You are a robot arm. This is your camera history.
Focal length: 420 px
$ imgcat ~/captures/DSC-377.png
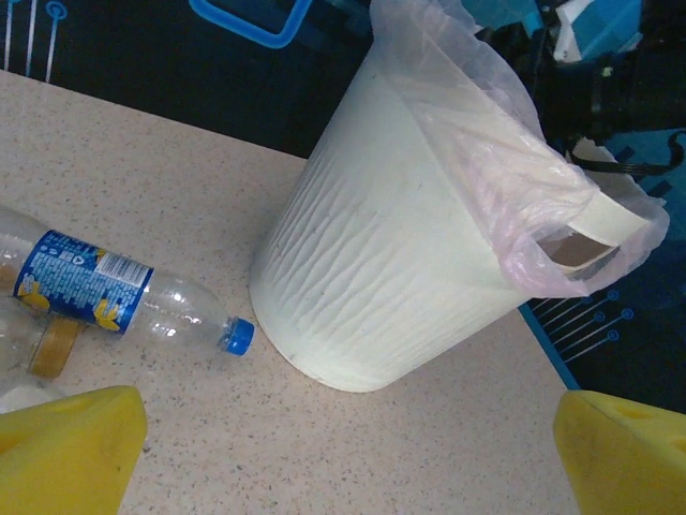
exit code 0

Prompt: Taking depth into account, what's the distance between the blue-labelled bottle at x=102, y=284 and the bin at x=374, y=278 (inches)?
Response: About 7.8 in, straight-line.

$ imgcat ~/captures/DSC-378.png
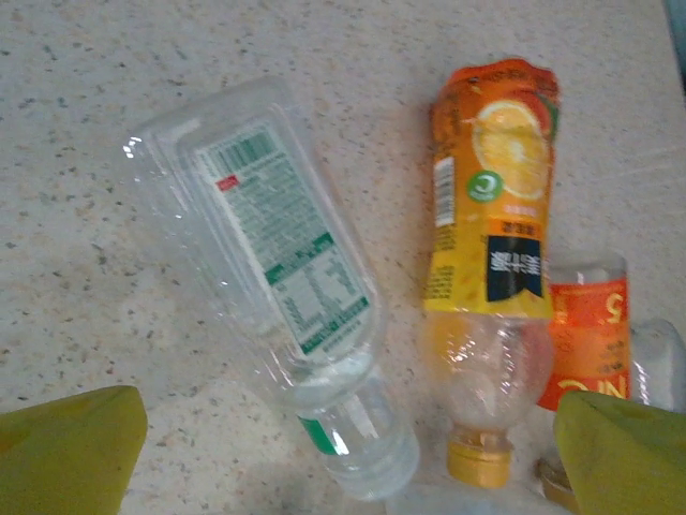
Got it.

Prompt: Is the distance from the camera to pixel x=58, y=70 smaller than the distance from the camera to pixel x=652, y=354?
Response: Yes

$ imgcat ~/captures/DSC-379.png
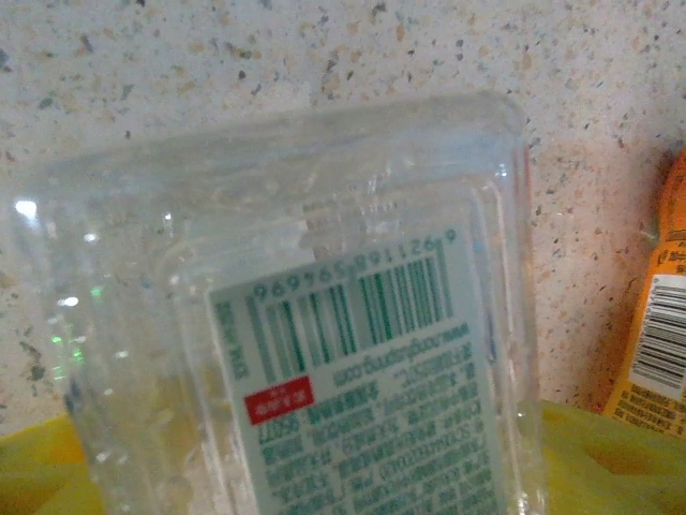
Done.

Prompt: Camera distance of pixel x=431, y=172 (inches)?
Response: The depth is 4.3 in.

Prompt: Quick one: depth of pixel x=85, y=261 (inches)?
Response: Maybe 3.2 in.

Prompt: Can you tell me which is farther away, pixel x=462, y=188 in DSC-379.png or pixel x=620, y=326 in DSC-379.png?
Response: Pixel x=620, y=326 in DSC-379.png, I'd say.

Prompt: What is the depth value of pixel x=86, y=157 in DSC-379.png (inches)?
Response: Maybe 3.2 in.

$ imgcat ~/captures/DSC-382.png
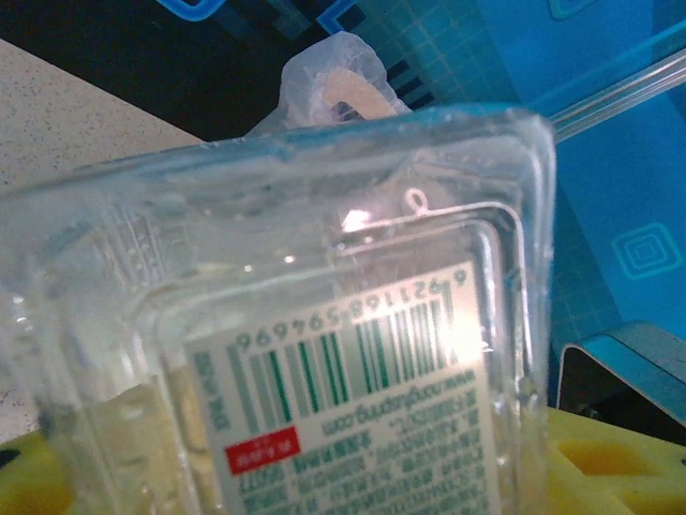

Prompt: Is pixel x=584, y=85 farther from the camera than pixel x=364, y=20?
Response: Yes

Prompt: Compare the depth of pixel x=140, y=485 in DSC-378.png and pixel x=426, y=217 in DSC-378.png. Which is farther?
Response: Pixel x=426, y=217 in DSC-378.png is further.

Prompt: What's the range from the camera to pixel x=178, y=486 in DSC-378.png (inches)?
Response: That's 6.6 in.

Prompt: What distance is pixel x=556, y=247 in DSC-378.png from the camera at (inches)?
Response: Roughly 11.8 in from the viewpoint.

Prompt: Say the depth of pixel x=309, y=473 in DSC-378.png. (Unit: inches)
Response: 7.7 in.

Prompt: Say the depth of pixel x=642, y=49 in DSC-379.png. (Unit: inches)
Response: It's roughly 5.1 in from the lens.

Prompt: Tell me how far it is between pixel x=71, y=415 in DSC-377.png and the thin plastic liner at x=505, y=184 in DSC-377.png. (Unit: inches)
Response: approx 8.8 in

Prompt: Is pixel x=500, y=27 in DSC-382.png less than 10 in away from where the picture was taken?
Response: No

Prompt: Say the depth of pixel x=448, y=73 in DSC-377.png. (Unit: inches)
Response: I'd estimate 9.2 in.

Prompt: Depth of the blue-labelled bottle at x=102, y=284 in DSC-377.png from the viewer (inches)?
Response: 11.8 in or so.

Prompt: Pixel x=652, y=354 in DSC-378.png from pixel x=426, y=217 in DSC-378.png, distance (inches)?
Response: approx 6.8 in

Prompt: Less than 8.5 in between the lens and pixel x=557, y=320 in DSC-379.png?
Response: Yes

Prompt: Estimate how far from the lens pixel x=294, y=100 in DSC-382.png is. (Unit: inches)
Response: It's 9.5 in away.

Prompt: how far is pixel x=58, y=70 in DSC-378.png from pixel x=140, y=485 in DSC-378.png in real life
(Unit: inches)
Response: My estimate is 6.3 in.

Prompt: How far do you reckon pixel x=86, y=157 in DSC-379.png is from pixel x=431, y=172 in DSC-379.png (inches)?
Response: Roughly 3.1 in in a straight line.

